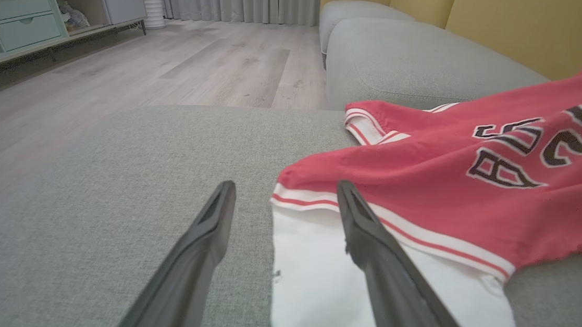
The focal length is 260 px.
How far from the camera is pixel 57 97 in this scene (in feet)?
4.075

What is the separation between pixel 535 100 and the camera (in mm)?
258

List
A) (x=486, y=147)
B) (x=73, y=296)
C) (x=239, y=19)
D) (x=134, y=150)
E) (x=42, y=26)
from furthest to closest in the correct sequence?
1. (x=239, y=19)
2. (x=42, y=26)
3. (x=134, y=150)
4. (x=486, y=147)
5. (x=73, y=296)

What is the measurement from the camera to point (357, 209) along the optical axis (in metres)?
0.089

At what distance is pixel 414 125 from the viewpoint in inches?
11.31

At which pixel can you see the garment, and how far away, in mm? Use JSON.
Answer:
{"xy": [471, 192], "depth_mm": 203}

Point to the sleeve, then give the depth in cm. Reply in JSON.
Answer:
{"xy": [326, 282], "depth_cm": 15.1}

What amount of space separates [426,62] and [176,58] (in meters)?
1.753

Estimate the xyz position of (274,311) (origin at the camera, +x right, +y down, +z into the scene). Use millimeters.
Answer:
(-9, 81, 136)

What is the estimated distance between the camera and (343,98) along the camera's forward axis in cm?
68.4

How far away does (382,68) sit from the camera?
630 millimetres

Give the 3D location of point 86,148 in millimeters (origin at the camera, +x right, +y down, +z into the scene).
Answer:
(-235, -17, 282)

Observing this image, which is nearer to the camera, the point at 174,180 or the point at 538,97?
the point at 174,180

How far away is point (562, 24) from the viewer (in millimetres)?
699

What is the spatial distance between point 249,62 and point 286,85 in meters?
0.510

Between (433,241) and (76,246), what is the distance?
24.9 cm

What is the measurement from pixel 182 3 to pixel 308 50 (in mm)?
2154

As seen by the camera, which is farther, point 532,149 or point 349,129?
point 349,129

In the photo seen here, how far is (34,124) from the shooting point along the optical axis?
102.3 cm
